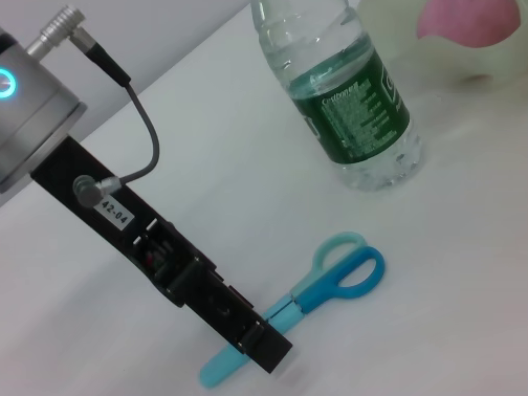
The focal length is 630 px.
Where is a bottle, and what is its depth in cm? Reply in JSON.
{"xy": [317, 48], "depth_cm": 35.7}
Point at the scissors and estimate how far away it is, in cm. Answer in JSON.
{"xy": [317, 286], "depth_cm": 35.8}
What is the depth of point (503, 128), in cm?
39.2
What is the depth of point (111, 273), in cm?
52.0
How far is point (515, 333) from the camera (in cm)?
27.9
